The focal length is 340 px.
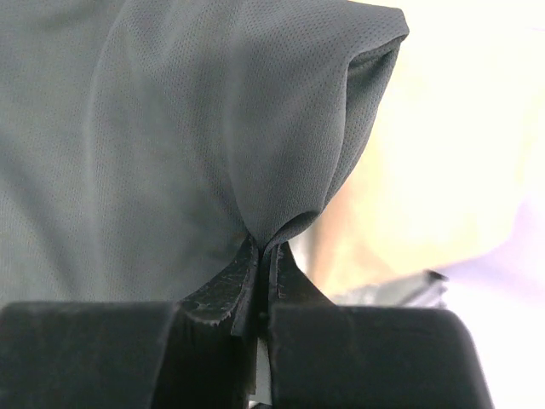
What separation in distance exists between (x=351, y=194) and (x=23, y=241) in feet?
0.65

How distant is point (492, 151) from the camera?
11.33 inches

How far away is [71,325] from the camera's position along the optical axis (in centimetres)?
3.2

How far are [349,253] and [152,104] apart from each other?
17.2 cm

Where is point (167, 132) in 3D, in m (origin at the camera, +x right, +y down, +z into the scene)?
(-0.051, -0.032, 0.153)

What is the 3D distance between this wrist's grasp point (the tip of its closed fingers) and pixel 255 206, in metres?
0.02

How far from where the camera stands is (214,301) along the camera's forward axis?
0.256 feet

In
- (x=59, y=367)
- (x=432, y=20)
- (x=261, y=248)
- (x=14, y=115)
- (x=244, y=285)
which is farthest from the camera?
(x=432, y=20)

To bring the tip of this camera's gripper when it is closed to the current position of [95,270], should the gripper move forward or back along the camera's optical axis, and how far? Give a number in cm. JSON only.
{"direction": "forward", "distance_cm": 2.3}

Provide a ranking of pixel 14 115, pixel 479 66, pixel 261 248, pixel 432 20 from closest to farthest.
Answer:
pixel 261 248, pixel 14 115, pixel 432 20, pixel 479 66

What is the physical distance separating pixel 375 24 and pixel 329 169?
57mm

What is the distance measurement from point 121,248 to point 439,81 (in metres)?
0.24

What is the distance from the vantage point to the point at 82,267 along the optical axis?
17.3 centimetres

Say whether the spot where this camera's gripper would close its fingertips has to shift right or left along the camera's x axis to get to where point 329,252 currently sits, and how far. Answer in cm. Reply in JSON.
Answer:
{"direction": "right", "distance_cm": 4.2}

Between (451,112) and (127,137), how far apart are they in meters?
0.24

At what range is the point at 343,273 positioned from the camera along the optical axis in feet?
0.85

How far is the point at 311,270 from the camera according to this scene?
25.2 centimetres

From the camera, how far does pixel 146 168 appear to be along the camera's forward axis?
159mm

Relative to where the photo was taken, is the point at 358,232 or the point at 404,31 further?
the point at 358,232

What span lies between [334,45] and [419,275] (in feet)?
1.28

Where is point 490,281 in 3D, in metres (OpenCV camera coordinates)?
(0.265, 0.099, 0.415)

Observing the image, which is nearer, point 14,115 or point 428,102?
point 14,115

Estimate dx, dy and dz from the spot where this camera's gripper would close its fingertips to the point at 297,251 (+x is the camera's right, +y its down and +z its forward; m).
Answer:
(0.019, 0.018, 0.102)

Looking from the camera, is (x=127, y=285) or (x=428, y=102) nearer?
(x=127, y=285)

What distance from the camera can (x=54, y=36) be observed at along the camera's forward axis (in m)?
0.16

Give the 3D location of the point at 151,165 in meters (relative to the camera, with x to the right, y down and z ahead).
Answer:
(-0.061, -0.018, 0.159)

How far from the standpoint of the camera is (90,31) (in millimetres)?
155
